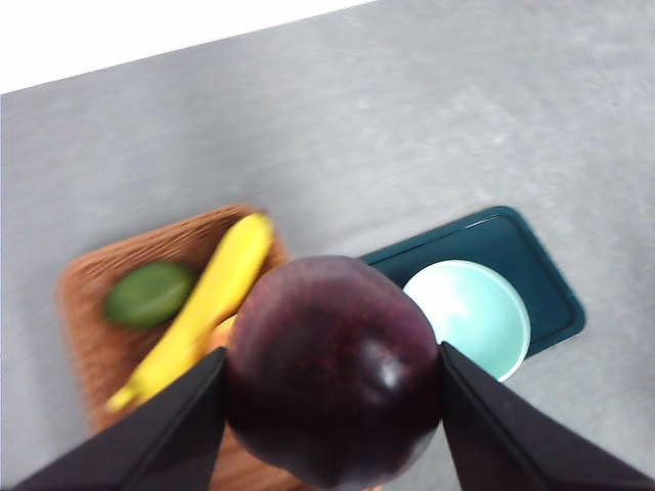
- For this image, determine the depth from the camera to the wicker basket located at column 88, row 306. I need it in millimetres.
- 415 millimetres.
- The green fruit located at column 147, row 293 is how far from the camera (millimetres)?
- 413 millimetres.
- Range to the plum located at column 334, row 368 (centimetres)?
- 9.4 centimetres.
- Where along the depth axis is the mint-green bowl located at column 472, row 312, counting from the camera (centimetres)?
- 48.1 centimetres.
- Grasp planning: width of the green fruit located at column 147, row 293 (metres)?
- 0.057 metres.
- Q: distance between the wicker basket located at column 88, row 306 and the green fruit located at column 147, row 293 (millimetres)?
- 55 millimetres.
